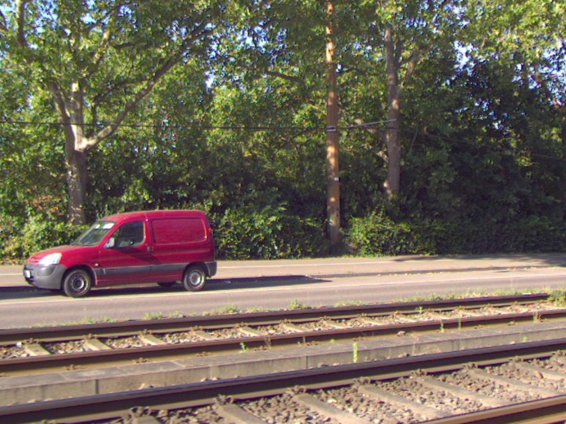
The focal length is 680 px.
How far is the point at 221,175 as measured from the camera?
2379 centimetres

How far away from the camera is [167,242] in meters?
14.8

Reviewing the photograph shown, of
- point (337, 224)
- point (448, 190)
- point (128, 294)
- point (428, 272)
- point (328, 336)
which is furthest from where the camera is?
point (448, 190)

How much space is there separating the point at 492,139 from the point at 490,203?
2.61m

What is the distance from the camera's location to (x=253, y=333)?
27.0 ft

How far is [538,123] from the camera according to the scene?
1182 inches

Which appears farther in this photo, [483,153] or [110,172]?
[483,153]

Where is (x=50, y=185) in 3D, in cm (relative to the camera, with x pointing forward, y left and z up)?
(2022, 702, 77)

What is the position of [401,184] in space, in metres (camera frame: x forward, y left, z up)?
(28.47, -4.85, 1.09)

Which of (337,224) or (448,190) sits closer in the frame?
(337,224)

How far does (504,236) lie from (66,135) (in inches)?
759

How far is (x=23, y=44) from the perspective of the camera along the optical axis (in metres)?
17.6

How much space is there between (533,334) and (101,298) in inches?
304

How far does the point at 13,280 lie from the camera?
48.8ft

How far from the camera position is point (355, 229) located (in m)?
25.9

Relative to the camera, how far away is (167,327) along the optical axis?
8191 mm

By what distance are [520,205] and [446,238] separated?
7052mm

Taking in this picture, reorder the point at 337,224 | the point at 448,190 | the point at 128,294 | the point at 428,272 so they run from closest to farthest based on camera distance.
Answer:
the point at 128,294 → the point at 428,272 → the point at 337,224 → the point at 448,190

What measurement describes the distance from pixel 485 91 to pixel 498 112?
1232 mm

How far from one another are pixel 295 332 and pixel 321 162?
21.1 metres

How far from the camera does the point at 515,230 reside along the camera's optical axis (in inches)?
1202

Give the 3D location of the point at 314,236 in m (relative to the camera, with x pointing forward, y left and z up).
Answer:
(24.76, -1.13, -0.85)

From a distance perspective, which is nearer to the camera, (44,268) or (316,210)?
(44,268)
